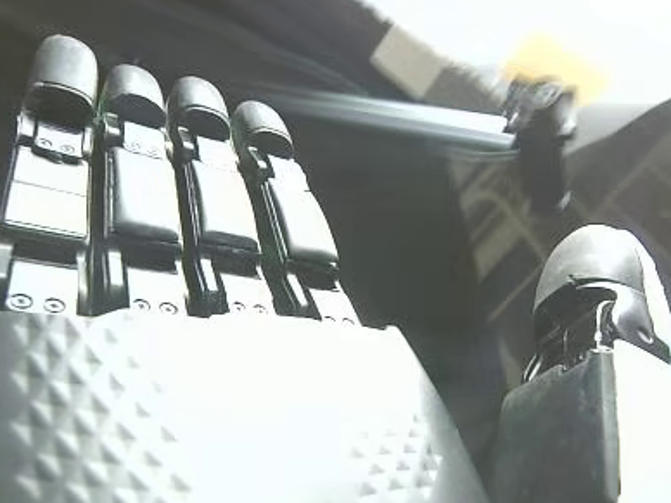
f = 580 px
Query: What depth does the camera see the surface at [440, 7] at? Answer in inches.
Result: 20.0 in
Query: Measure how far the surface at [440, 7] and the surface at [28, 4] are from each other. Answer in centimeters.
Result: 37.8 cm
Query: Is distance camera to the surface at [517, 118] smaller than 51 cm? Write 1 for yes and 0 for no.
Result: 1
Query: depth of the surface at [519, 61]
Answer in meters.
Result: 0.344 m
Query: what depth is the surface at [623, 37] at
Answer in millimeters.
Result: 562 mm
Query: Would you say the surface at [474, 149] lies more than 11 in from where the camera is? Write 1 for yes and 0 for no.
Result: 1
